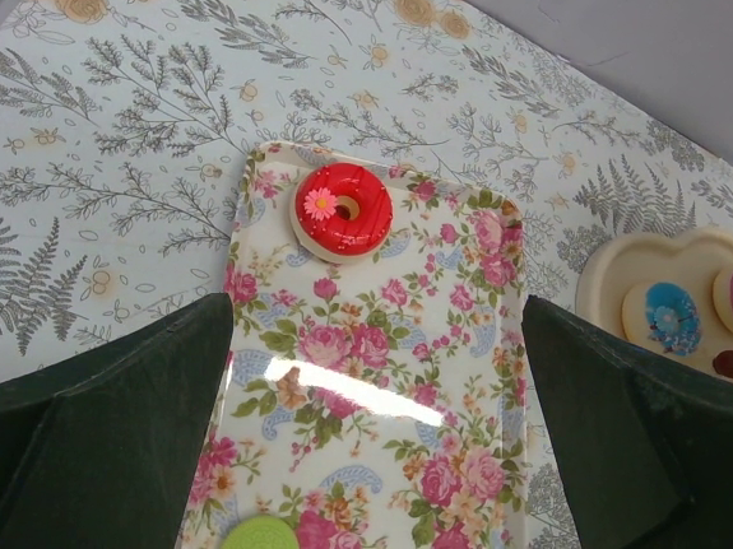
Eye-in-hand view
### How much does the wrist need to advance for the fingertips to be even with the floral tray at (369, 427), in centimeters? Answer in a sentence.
For the fingertips to be even with the floral tray at (369, 427), the arm must advance 3.4 cm.

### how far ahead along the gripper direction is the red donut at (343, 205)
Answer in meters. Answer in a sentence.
Along where the gripper points, the separation between its tips and the red donut at (343, 205) is 0.148 m.

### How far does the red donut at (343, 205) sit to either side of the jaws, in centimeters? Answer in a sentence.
Centering the tool tip on the red donut at (343, 205) calls for a sideways translation of 2.5 cm to the left.

